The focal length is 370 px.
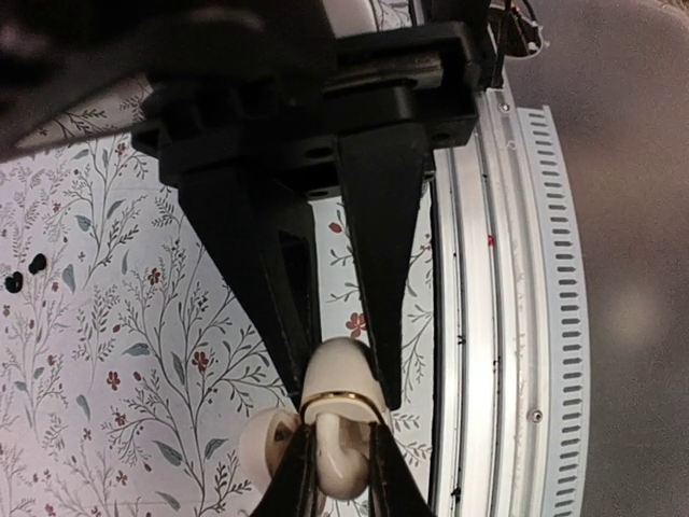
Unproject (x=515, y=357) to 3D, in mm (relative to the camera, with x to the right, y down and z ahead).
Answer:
(134, 80, 254)

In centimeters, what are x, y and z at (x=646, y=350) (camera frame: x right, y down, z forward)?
(27.1, 8.6, 24.1)

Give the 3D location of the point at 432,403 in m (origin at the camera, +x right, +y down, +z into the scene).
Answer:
(0.068, 0.111, 0.253)

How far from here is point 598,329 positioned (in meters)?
0.253

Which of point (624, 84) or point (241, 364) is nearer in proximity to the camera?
point (241, 364)

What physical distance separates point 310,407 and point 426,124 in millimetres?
82

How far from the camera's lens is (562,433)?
0.762 ft

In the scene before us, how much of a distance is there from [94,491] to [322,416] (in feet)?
1.118

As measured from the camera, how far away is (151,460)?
0.255 metres

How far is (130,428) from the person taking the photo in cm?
26.4

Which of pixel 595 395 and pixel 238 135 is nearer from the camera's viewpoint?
pixel 238 135

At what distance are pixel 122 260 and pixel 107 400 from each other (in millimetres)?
133

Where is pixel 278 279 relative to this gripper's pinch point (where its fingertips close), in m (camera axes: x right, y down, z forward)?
(-0.017, -0.045, 0.004)

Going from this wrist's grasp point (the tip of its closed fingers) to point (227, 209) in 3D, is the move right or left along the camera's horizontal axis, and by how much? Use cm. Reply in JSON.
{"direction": "left", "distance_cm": 2.9}

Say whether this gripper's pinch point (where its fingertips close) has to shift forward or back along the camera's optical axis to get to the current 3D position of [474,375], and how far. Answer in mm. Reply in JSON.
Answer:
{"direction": "forward", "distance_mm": 161}

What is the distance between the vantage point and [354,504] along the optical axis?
0.236 metres

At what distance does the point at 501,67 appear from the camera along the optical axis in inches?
12.99

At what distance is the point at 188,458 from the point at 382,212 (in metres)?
0.282

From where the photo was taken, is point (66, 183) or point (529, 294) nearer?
point (529, 294)

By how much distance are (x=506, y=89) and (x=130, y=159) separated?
0.397 metres

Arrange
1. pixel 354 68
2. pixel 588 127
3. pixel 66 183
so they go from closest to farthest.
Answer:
1. pixel 354 68
2. pixel 588 127
3. pixel 66 183

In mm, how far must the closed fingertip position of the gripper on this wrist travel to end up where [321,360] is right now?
24

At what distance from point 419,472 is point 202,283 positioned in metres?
0.230

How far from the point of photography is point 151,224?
31.5 centimetres

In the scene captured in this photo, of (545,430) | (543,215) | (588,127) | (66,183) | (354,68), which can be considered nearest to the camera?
(354,68)

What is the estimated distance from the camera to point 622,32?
0.342 m

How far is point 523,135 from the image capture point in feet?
1.002
